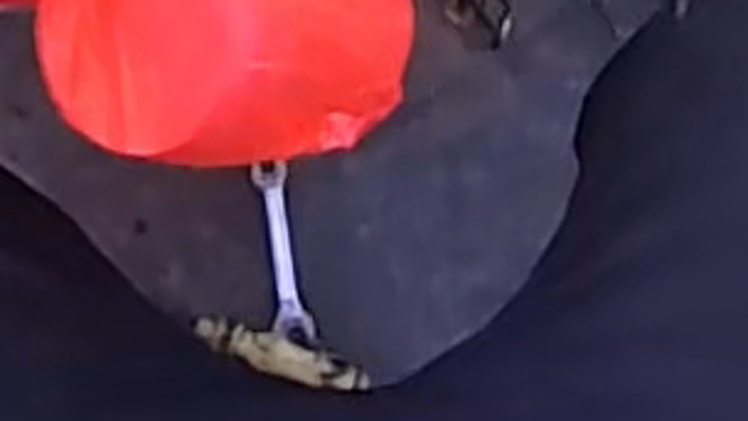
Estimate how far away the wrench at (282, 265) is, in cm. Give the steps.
Edge pixels: (267, 164), (296, 342)
Real span parallel to the image plane ≈ 13.1 cm
Apparent span = √((296 − 267)² + (342 − 164)²) = 180 px
Focal length ≈ 1390 px
Depth = focal length × real span / apparent span = 1390 × 13.1 / 180 = 101.2 cm
